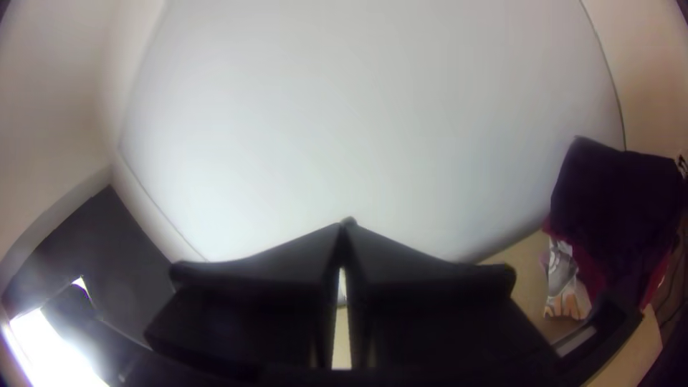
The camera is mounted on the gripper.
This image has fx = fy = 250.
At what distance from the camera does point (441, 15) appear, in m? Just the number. 0.431
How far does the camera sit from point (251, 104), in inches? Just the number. 25.4
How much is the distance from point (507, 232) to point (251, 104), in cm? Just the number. 84.8
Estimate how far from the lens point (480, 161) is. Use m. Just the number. 0.549
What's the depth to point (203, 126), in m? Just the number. 0.728
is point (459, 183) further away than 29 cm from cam Yep.
